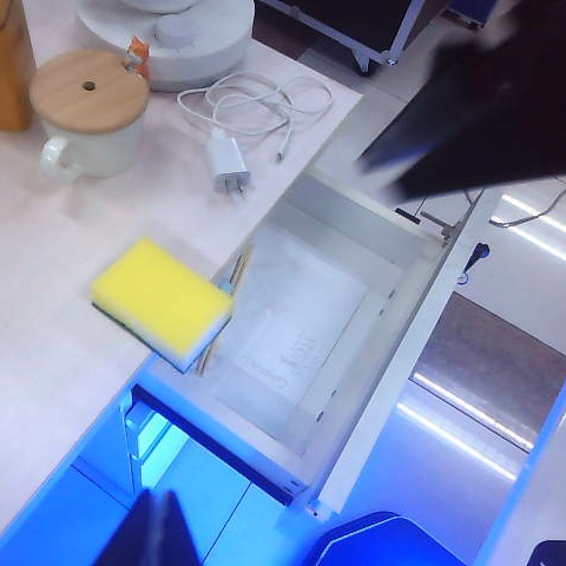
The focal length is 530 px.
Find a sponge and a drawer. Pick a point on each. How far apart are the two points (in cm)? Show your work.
Sponge: at (165, 303), depth ≈ 43.6 cm
Drawer: at (346, 288), depth ≈ 69.8 cm
Offset across the image ≈ 21.4 cm
Depth offset = 69.8 - 43.6 = 26.2 cm
Distance = sqrt(offset across the image^2 + depth offset^2) = sqrt(21.4^2 + 26.2^2) = 33.8 cm
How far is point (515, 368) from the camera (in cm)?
132.9
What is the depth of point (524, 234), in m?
1.581
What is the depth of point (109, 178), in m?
0.535
